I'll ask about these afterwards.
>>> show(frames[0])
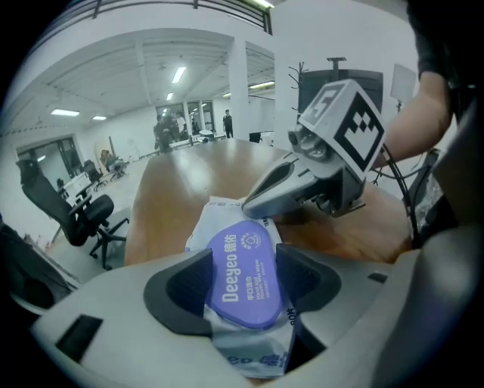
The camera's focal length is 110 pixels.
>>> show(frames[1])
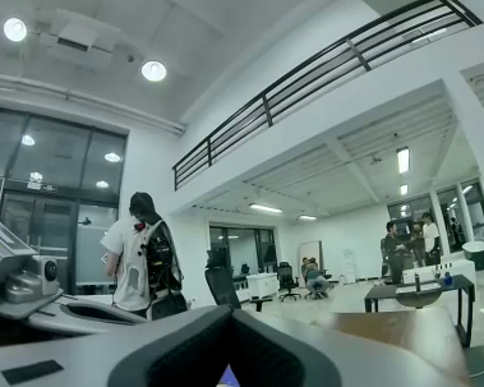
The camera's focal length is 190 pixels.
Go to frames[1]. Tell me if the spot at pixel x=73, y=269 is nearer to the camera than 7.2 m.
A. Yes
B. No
A. Yes
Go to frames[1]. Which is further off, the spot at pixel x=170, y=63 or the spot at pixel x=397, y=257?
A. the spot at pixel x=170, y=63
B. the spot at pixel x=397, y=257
A. the spot at pixel x=170, y=63
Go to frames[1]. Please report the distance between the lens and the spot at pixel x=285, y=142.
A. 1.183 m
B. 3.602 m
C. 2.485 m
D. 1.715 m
C. 2.485 m
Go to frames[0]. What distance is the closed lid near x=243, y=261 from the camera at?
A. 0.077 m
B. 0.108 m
B. 0.108 m
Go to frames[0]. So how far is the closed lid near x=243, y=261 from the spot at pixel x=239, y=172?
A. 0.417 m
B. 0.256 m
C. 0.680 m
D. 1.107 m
B. 0.256 m
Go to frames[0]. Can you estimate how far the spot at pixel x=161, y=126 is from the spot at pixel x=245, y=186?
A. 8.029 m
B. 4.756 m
B. 4.756 m
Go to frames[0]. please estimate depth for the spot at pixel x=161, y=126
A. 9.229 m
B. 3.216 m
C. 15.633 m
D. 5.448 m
B. 3.216 m
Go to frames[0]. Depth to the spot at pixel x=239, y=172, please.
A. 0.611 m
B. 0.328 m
B. 0.328 m
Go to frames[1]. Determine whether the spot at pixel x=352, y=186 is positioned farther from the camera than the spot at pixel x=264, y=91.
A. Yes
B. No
A. Yes
